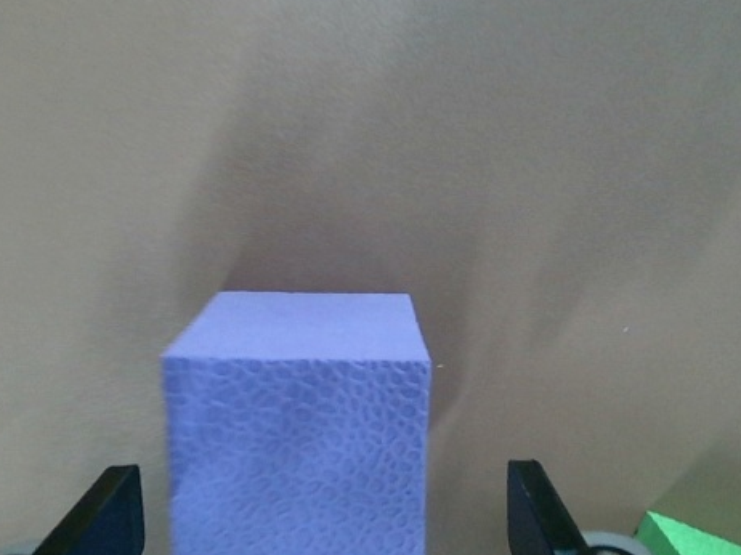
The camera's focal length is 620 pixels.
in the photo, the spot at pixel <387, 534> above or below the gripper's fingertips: below
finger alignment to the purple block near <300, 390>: left: 4 millimeters and up: 31 millimeters
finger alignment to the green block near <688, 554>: right: 112 millimeters and down: 39 millimeters
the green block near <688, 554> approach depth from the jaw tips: 23 millimeters
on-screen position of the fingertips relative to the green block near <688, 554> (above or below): above
